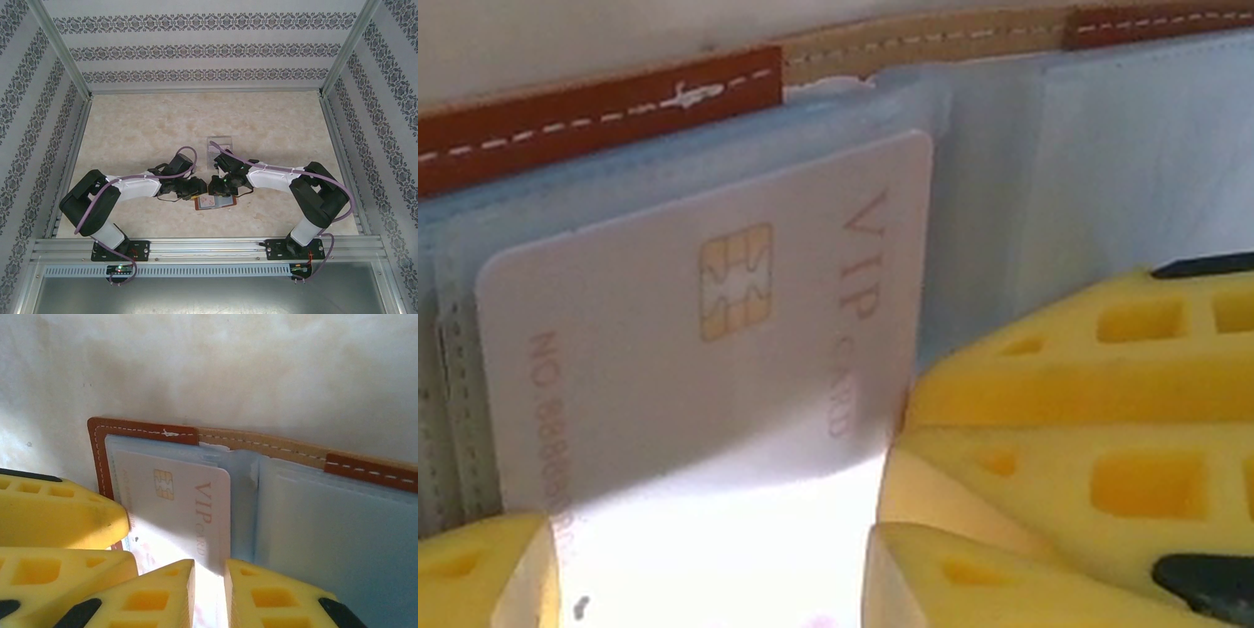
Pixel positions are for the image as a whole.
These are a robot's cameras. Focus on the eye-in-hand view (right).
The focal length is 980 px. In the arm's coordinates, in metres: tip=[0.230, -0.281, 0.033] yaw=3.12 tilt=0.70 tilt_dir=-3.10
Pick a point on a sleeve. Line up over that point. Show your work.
Sleeve: pixel (1139, 176)
Where the gripper would land: (649, 513)
Error right in the picture ~ 0.076 m
Error up in the picture ~ 0.021 m
Picture right, in the arm's axes = (cos(yaw), sin(yaw)) = (cos(3.12), sin(3.12)) = (-1.000, 0.022)
Picture up, in the arm's axes = (-sin(yaw), cos(yaw)) = (-0.022, -1.000)
Move = error right * picture right + error up * picture up = 0.076 * (-1.000, 0.022) + 0.021 * (-0.022, -1.000) = (-0.076, -0.019) m
Target = tip + move = (0.230, -0.281) + (-0.076, -0.019) = (0.154, -0.300) m
Distance to move = sqrt((-0.076)**2 + (-0.019)**2) = 0.078 m
Lined up already (within 0.02 m)? 0.078 >= 0.02, so no
